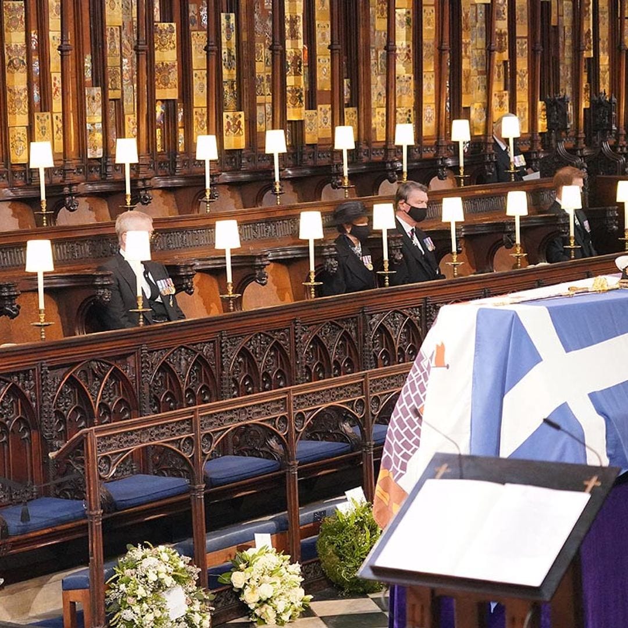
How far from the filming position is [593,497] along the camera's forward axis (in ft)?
15.2

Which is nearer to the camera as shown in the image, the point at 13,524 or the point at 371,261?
the point at 13,524

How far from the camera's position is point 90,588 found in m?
9.03

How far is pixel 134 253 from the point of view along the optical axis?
12964 millimetres

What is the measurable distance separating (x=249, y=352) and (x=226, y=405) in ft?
7.93

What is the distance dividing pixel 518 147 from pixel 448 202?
25.9 feet

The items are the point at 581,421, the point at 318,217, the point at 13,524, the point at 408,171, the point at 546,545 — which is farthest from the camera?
the point at 408,171

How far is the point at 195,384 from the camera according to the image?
1197 cm

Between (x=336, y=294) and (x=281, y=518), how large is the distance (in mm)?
5104

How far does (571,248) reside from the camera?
58.0 ft

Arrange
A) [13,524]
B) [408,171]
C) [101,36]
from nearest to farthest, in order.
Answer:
[13,524], [101,36], [408,171]

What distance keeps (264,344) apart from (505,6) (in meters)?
13.1

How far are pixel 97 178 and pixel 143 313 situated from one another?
5372 mm

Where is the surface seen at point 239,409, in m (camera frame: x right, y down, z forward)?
(-0.30, 0.38, 10.06)

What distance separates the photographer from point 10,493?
10510 mm

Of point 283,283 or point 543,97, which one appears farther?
point 543,97

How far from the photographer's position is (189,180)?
19821 mm

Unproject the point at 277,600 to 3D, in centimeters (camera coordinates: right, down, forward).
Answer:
(-13, 107, 943)

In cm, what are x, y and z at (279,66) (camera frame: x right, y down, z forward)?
(-28, -204, 2093)

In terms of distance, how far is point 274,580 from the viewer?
9478 mm

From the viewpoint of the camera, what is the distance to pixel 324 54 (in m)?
22.0

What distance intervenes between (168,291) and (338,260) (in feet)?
6.97

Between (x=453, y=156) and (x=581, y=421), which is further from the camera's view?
(x=453, y=156)
